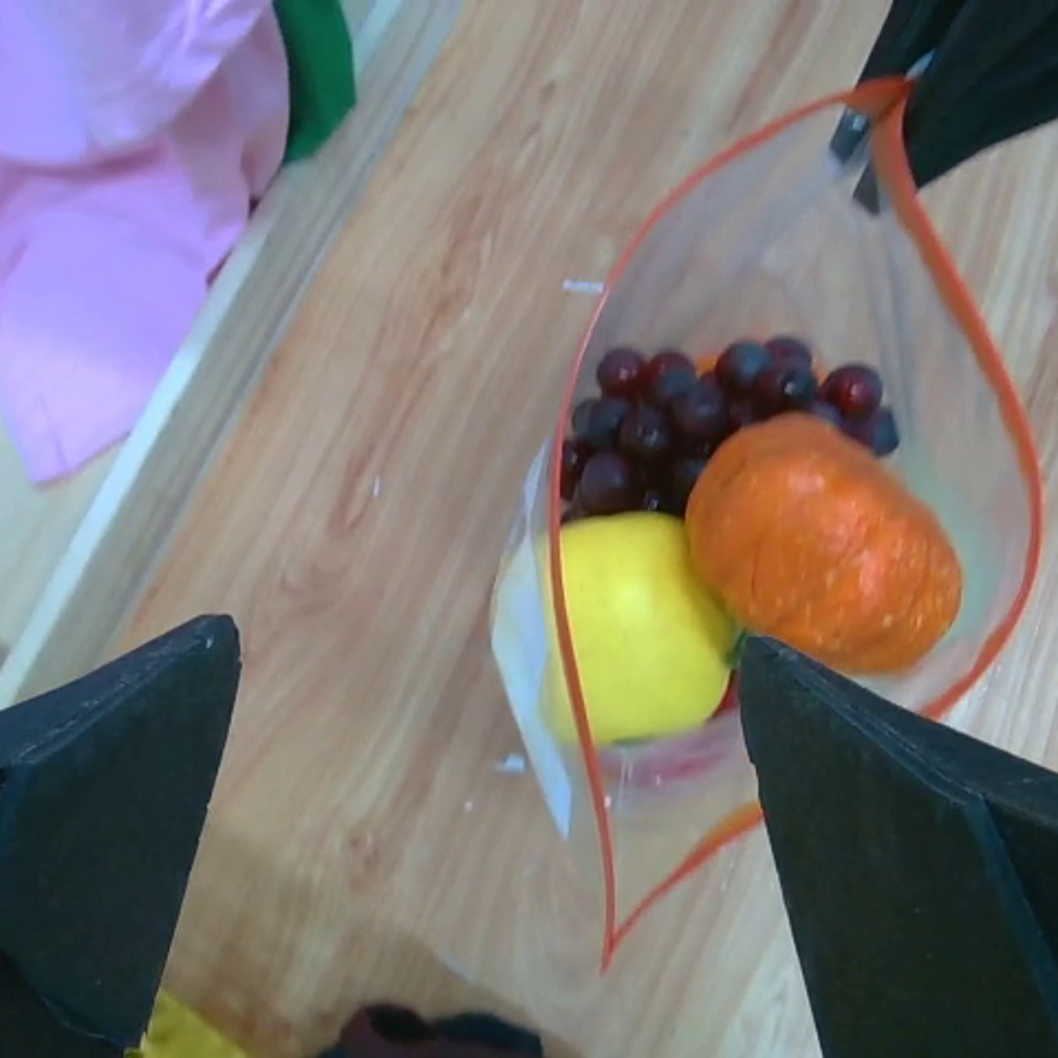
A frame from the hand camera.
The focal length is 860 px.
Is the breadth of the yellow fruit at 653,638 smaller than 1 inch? no
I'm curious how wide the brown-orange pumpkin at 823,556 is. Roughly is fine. 3 inches
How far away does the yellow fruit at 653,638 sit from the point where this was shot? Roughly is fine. 10 inches
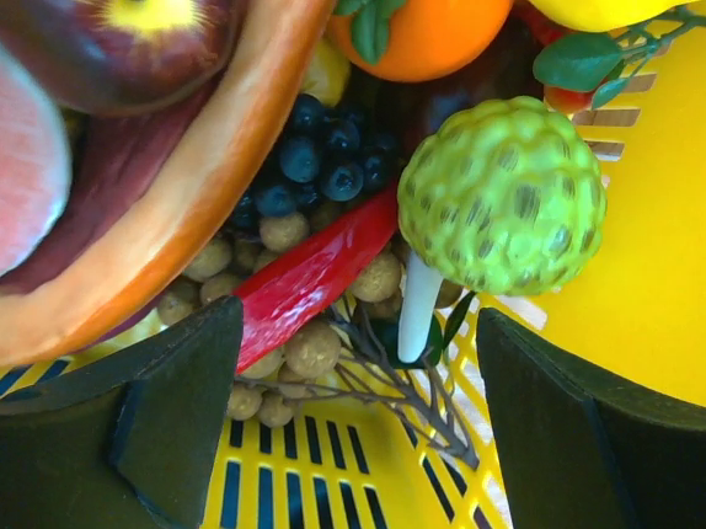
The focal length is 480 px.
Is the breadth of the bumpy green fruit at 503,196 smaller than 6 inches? yes
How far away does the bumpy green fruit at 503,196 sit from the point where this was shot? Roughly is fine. 6 inches
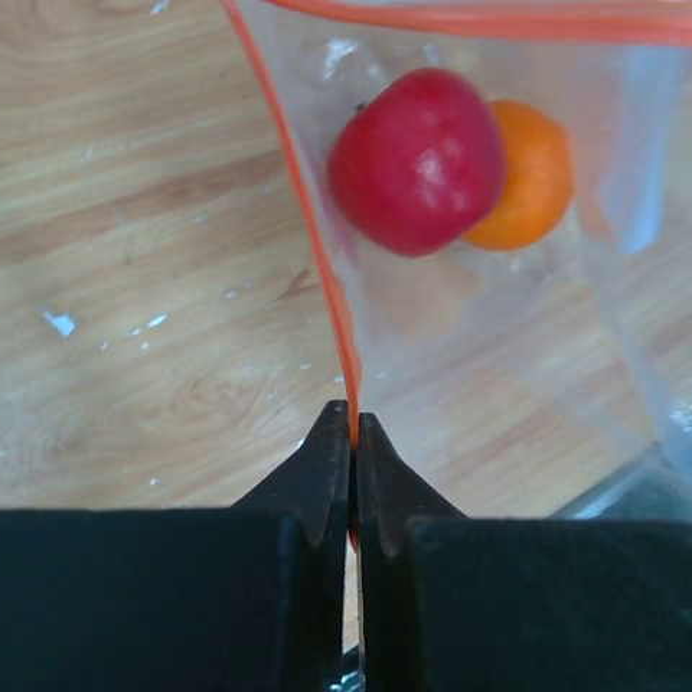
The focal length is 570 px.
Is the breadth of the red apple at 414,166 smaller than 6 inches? yes
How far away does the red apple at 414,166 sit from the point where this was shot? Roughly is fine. 9 inches
